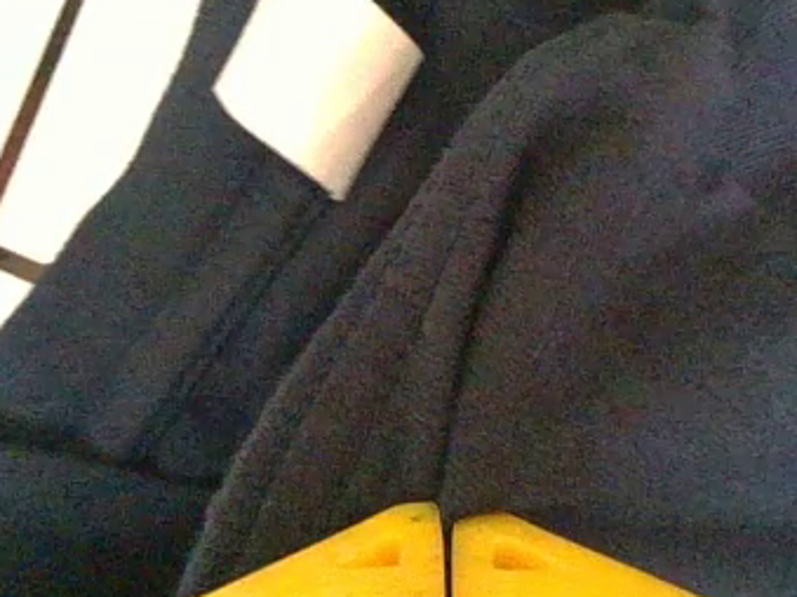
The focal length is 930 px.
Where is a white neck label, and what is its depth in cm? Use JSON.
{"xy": [318, 71], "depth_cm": 12.9}
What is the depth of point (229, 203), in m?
0.136
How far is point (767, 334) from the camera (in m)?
0.112
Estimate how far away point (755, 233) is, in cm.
11.8
